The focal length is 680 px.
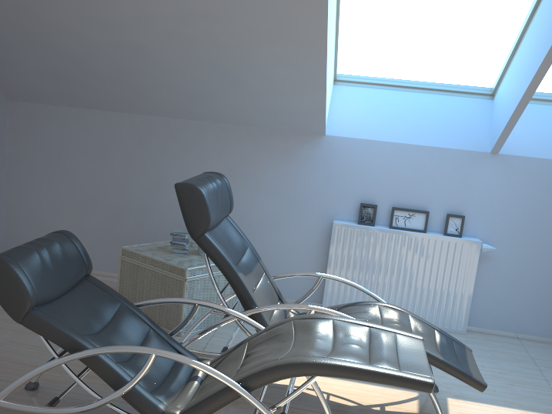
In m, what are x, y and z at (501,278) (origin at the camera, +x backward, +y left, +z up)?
(-5.76, -1.86, -0.60)

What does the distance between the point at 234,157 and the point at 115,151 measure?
1085mm

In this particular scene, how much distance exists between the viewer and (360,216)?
19.0 ft

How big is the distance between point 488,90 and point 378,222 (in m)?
1.42

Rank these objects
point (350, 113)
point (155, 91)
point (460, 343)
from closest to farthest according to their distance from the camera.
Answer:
point (460, 343) → point (155, 91) → point (350, 113)

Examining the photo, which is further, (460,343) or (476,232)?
(476,232)

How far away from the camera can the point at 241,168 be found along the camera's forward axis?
5.91 metres

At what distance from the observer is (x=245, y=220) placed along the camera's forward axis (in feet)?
19.6

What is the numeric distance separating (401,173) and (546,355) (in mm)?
1820

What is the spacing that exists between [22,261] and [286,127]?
315cm

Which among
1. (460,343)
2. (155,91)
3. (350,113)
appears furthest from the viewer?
(350,113)

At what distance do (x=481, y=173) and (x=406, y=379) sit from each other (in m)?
3.25

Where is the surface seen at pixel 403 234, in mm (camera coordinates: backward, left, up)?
(-5690, -1040, -226)

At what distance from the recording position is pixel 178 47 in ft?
15.8

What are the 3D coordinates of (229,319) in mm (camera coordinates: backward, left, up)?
(-3779, 262, -629)

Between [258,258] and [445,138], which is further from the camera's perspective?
[445,138]

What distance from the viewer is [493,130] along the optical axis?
565cm

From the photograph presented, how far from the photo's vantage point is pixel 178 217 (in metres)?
6.05

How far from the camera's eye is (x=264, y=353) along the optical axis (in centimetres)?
313

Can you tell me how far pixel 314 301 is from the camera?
5993 mm

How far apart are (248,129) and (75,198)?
1716 mm

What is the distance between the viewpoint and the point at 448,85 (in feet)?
19.3
